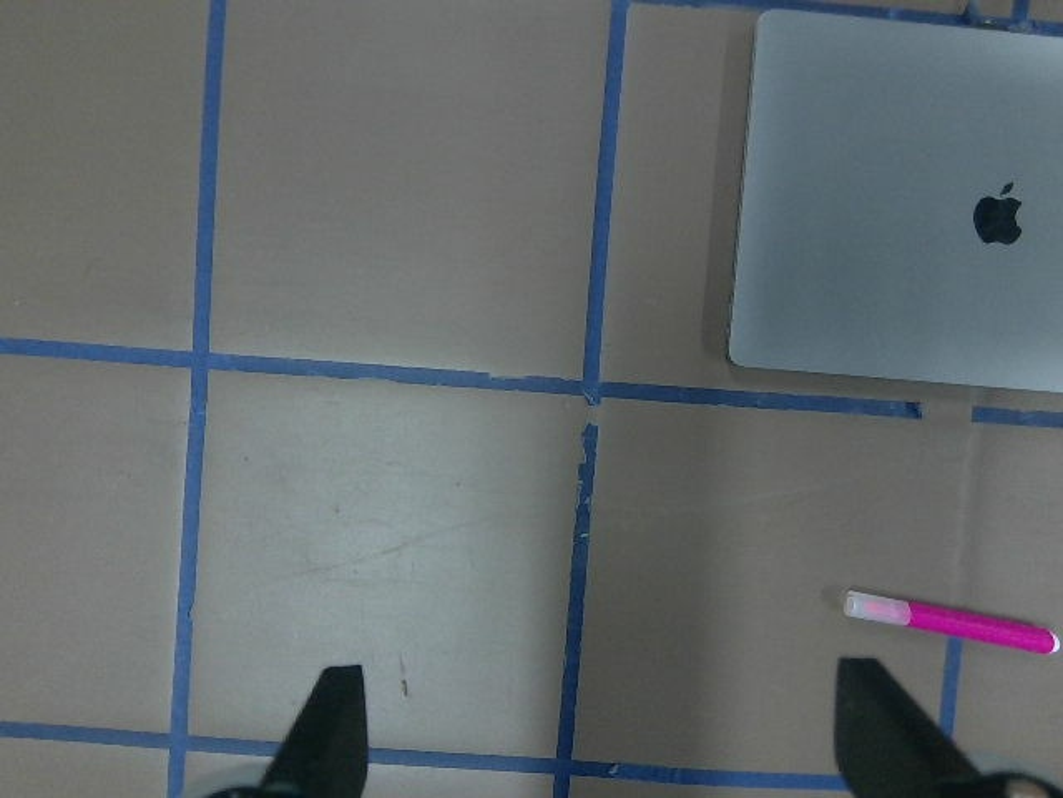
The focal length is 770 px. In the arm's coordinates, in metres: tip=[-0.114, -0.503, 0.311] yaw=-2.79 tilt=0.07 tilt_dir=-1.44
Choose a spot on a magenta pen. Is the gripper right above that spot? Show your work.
Magenta pen: at (965, 624)
Spot straight below the gripper: (549, 474)
Offset right in the picture ≈ 0.255 m
Offset up in the picture ≈ -0.097 m
Picture right, in the arm's axes = (cos(yaw), sin(yaw)) = (cos(-2.79), sin(-2.79)) = (-0.939, -0.344)
Picture up, in the arm's axes = (-sin(yaw), cos(yaw)) = (0.344, -0.939)
Move = offset right × picture right + offset up × picture up = 0.255 × (-0.939, -0.344) + (-0.097) × (0.344, -0.939) = (-0.273, 0.003) m
Target = tip + move = (-0.114, -0.503) + (-0.273, 0.003) = (-0.387, -0.500) m
Distance to move = √((-0.273)² + 0.003²) = 0.273 m
Lined up (within 0.02 m)? 0.273 ≥ 0.02, so no
